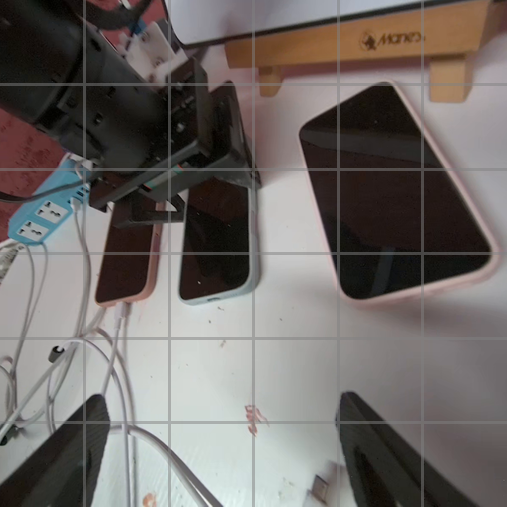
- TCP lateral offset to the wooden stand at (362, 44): right: 8.5 cm
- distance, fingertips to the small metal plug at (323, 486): 9.1 cm
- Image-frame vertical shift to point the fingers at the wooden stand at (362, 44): up
